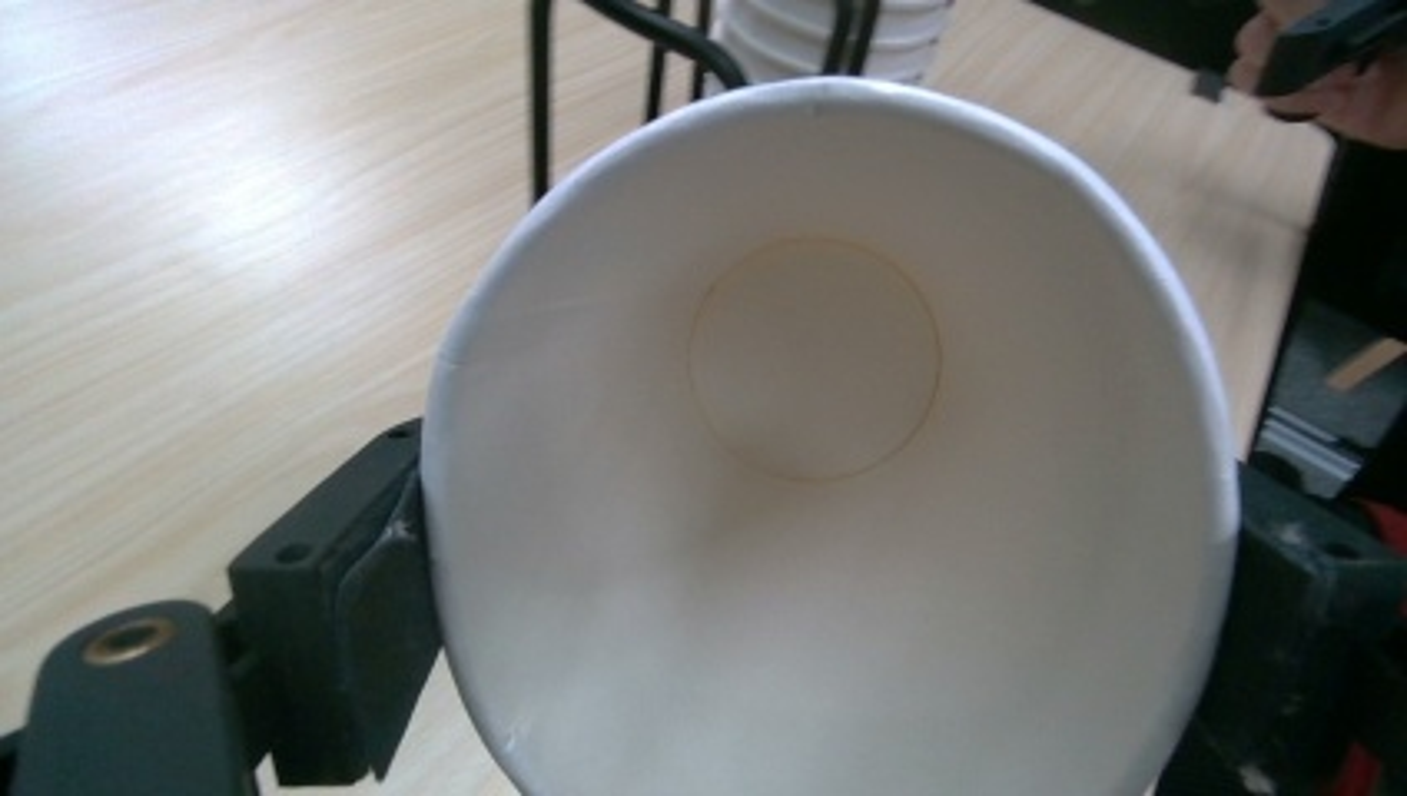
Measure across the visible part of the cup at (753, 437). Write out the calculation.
Physical size ≈ 7.6 cm
Edges: (423, 437), (1226, 437)
Size in the image = 1226 - 423 = 803 px
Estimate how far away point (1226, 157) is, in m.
0.446
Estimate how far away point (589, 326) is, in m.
0.087
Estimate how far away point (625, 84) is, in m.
0.394
